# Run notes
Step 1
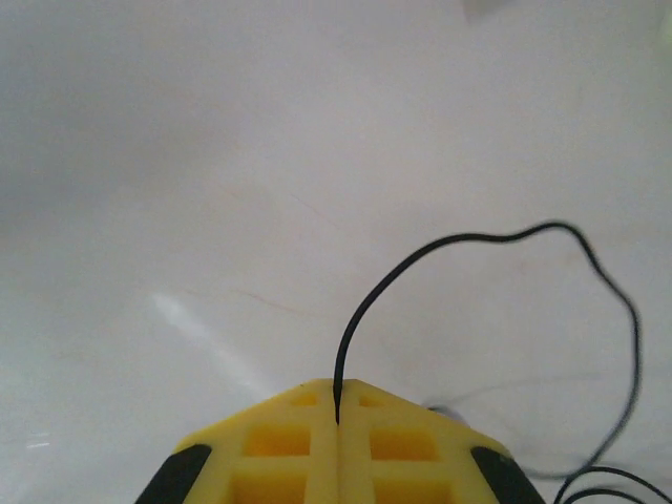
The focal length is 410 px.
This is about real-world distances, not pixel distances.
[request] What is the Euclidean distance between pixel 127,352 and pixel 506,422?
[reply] 17.5 centimeters
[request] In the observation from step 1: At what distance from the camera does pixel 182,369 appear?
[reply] 19.4 centimeters
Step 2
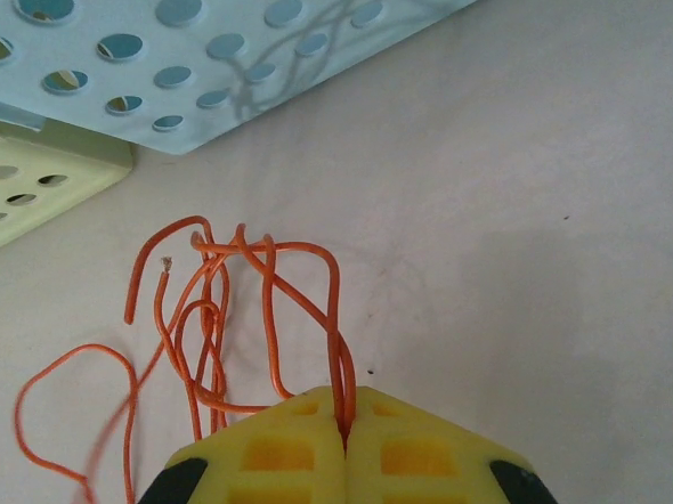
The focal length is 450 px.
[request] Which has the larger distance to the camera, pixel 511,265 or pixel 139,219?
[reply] pixel 139,219
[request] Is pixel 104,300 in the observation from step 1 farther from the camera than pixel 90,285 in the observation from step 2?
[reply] yes
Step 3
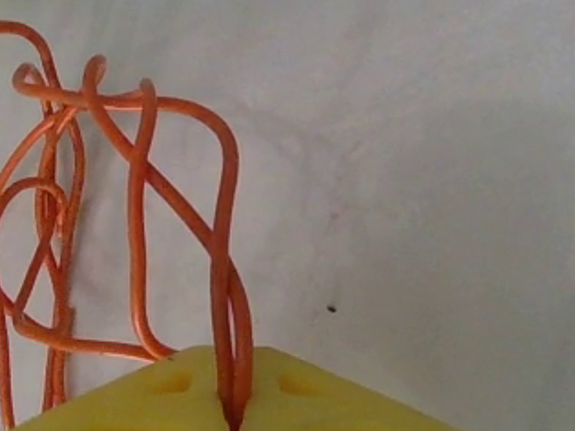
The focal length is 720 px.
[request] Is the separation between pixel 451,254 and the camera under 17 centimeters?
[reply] yes
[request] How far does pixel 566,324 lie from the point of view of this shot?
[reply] 11.6 centimeters
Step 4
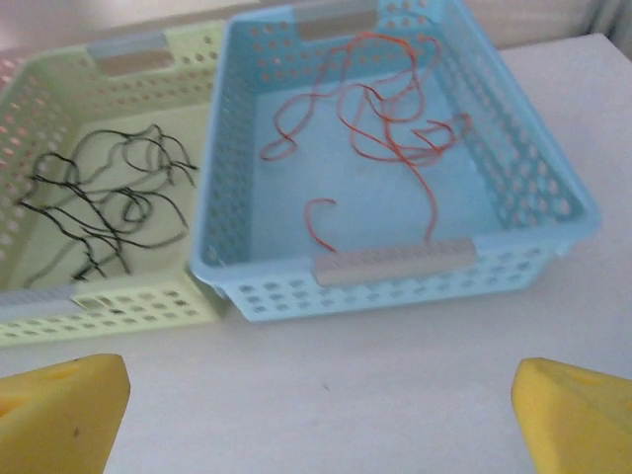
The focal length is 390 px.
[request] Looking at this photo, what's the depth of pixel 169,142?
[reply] 40.0 centimeters
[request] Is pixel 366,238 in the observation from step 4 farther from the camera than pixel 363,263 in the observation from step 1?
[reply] yes
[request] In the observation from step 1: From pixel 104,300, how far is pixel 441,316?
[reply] 15.9 centimeters
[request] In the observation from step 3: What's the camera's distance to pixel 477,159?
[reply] 11.7 centimeters
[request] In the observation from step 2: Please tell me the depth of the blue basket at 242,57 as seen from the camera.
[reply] 10.0 centimeters
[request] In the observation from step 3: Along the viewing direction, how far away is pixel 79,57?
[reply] 13.2 centimeters
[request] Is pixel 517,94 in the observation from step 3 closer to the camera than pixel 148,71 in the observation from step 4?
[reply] yes
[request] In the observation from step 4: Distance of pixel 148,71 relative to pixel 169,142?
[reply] 7.8 centimeters
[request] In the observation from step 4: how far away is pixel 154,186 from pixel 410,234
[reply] 23.9 centimeters
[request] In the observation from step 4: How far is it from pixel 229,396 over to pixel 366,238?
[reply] 14.6 centimeters
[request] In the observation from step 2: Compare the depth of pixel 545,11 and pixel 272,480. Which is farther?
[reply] pixel 545,11
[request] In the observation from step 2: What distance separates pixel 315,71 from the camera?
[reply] 11.7 centimeters
